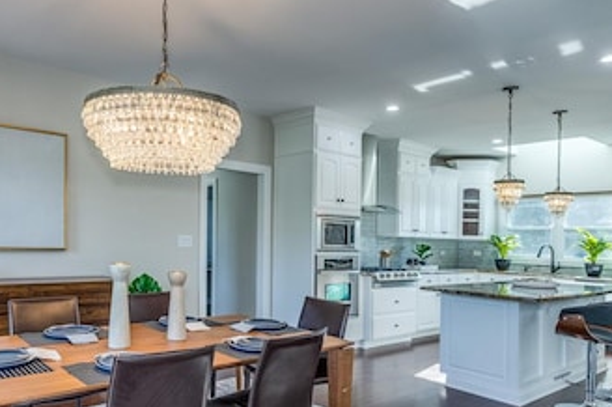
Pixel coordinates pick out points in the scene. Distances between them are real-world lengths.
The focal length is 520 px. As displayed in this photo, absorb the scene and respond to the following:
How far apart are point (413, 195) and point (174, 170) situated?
5208 millimetres

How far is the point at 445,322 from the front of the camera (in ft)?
15.6

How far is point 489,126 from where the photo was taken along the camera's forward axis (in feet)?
20.7

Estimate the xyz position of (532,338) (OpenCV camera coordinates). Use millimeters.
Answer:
(1772, 1106, 4442)

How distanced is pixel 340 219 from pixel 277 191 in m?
0.77

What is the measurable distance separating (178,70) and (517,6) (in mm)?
2413

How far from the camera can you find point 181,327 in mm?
2497

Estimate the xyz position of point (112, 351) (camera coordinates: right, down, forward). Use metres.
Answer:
(-0.88, 0.67, 2.18)

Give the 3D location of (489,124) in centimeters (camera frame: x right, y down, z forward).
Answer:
(196, -85, 621)

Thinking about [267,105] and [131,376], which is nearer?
[131,376]

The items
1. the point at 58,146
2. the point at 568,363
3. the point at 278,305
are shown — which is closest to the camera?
the point at 58,146

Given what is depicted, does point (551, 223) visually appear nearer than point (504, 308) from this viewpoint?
No

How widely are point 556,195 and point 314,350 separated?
14.4 ft

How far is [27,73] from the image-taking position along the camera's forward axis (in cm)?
385

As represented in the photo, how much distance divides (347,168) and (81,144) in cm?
299

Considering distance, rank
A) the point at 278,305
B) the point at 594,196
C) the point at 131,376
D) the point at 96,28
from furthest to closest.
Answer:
the point at 594,196
the point at 278,305
the point at 96,28
the point at 131,376

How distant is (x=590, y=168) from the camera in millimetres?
7836

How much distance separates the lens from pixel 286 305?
5703mm

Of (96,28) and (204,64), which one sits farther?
(204,64)

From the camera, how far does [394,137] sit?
23.0ft

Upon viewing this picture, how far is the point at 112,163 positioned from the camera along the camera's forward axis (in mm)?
2489

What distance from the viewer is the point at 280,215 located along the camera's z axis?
5.85 m

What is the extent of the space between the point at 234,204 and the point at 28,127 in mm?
3047
